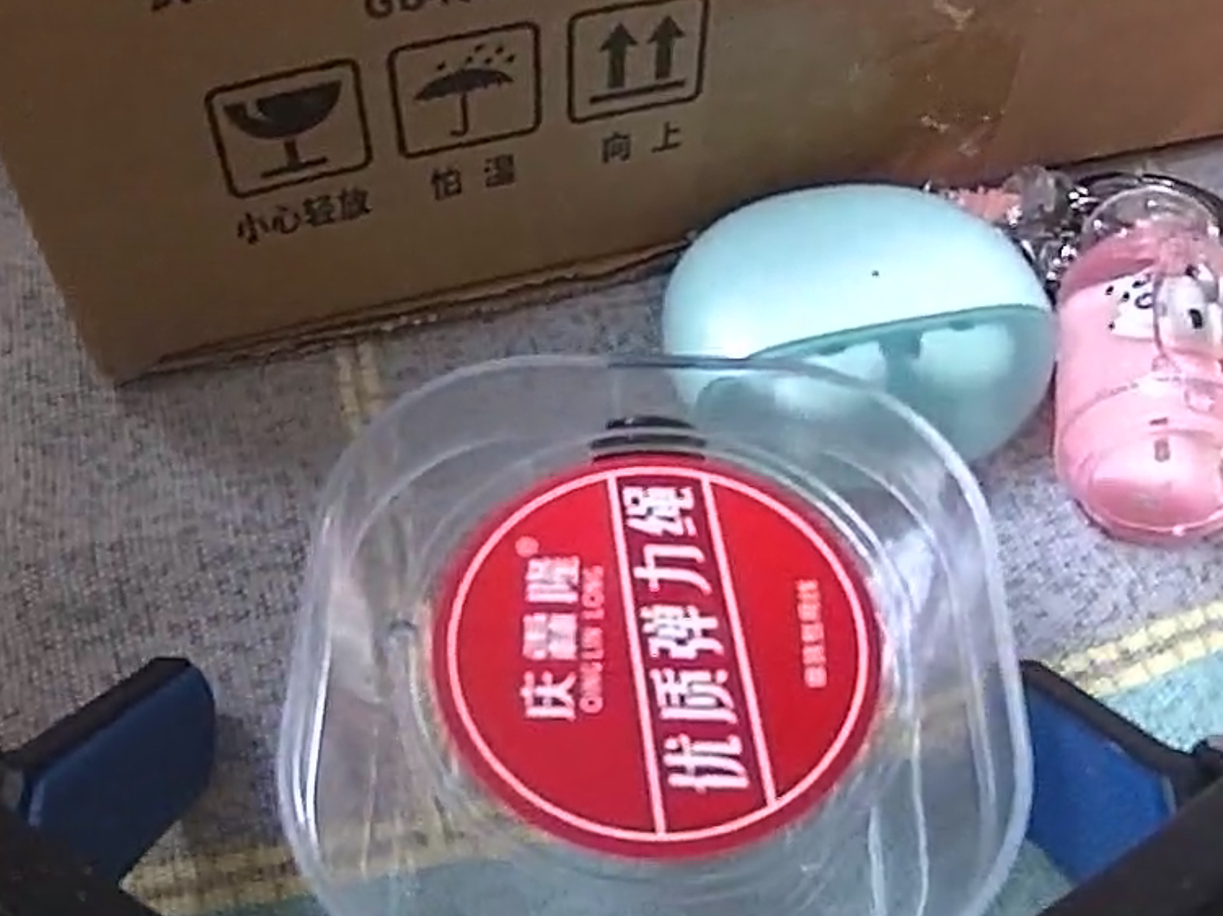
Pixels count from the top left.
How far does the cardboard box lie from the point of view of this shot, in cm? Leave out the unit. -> 16.2
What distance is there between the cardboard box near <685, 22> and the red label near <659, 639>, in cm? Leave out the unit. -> 8.7
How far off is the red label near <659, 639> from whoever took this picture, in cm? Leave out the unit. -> 11.7
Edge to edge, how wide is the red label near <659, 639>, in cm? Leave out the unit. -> 4.4
